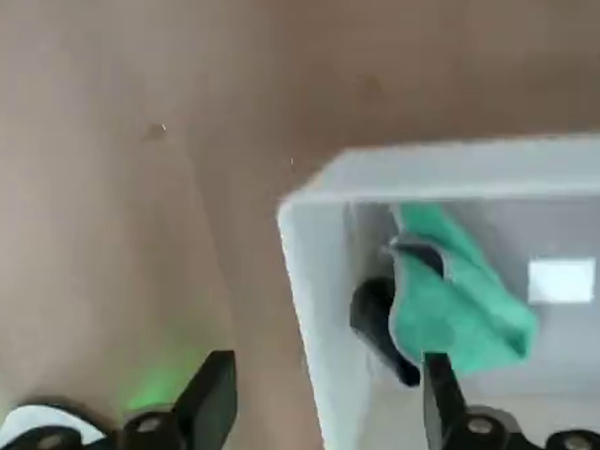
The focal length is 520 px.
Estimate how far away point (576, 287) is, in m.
0.38
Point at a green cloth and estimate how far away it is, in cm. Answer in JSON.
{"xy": [457, 311], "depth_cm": 35.3}
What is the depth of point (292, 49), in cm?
33.7
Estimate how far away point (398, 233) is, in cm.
37.5
